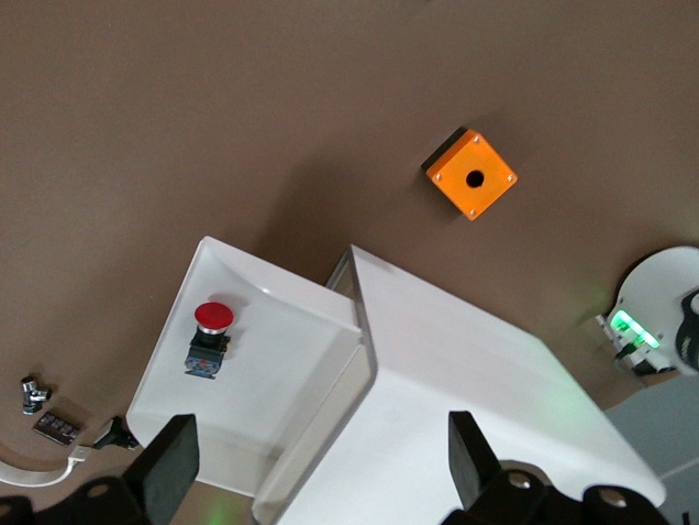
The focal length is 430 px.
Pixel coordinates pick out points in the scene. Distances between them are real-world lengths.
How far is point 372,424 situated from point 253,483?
0.833ft

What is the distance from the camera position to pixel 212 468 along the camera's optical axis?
503mm

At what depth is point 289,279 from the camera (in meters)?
0.42

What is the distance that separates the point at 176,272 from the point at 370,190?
294 millimetres

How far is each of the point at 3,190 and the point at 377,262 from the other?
1.587 ft

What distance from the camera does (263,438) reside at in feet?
1.77

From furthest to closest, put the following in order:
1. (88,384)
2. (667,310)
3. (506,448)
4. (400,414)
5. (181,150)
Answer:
(88,384)
(667,310)
(181,150)
(506,448)
(400,414)

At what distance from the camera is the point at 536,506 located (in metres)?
0.10

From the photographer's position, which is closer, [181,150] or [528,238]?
[181,150]

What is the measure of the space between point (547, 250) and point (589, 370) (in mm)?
264

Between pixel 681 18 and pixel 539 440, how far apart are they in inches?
19.78

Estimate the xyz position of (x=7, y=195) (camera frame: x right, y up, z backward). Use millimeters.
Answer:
(-434, 85, -538)

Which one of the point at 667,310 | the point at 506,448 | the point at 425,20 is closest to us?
the point at 506,448

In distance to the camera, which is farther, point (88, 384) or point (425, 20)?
point (88, 384)

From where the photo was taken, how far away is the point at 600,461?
39.6 centimetres

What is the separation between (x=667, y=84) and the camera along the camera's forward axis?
0.52 metres

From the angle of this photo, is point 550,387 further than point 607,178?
No

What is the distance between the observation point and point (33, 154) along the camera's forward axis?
51.7 cm

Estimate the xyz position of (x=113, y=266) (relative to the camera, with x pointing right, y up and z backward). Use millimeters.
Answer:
(-326, -6, -587)

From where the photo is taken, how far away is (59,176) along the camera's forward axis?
531 mm

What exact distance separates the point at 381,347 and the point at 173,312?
234 millimetres

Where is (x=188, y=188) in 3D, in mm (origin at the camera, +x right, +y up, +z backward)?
(-207, 95, -547)

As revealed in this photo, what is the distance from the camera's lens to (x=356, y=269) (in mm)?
509
